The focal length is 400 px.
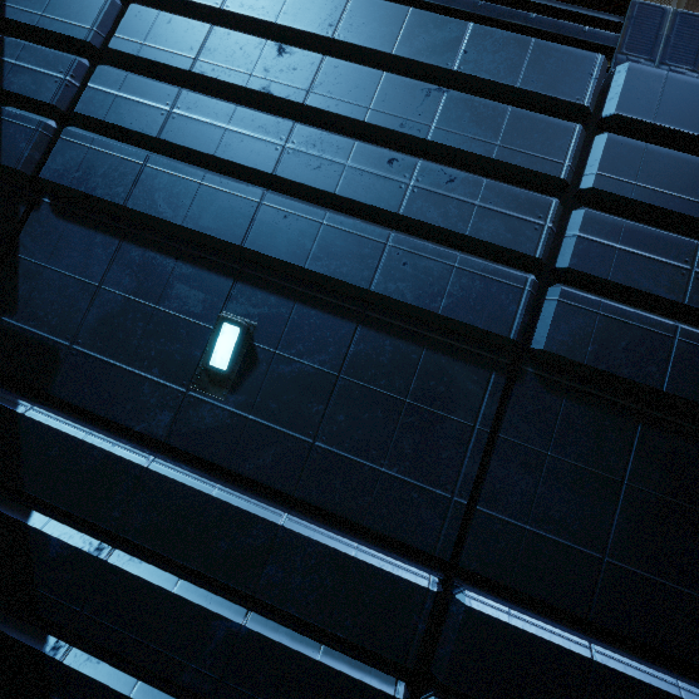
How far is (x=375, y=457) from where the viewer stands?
419 centimetres

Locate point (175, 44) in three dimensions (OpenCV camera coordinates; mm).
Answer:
(-2162, -3778, 4820)

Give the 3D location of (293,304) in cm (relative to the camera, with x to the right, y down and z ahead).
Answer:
(-64, -51, 447)

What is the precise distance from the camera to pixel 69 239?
4714mm

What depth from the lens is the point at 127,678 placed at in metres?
3.84

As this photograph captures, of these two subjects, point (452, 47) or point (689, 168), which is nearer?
point (689, 168)

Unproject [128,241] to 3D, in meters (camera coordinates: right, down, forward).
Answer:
(-2.63, -1.29, 4.68)

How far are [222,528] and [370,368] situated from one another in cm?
217

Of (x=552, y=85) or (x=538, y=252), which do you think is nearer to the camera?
(x=538, y=252)

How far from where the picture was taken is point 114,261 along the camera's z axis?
464 cm

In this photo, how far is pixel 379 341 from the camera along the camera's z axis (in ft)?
14.3

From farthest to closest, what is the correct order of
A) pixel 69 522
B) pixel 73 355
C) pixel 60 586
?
1. pixel 73 355
2. pixel 69 522
3. pixel 60 586

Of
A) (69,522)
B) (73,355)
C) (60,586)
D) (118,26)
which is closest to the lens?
(60,586)

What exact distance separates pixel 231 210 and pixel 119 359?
2096 mm

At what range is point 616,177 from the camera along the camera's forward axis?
4.31m

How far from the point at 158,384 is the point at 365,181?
10.6 feet

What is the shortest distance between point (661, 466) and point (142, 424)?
17.6 feet

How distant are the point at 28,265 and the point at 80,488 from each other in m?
2.73

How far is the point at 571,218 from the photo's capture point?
4346 millimetres

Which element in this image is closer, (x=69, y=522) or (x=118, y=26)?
(x=69, y=522)

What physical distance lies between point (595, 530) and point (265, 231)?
4.53 metres

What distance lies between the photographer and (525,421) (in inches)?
165

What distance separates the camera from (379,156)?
14.7 ft
